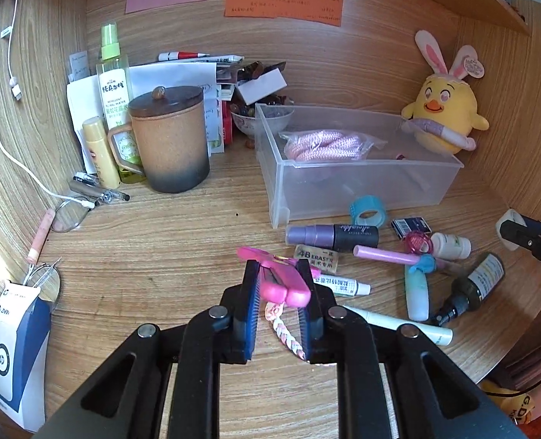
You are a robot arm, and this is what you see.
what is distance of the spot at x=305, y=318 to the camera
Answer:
7.7 cm
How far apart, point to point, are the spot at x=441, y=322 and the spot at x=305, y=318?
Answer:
16.6 cm
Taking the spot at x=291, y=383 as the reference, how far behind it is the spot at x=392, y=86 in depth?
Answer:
26.9 cm
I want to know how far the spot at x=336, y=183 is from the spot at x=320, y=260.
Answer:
7.4 cm
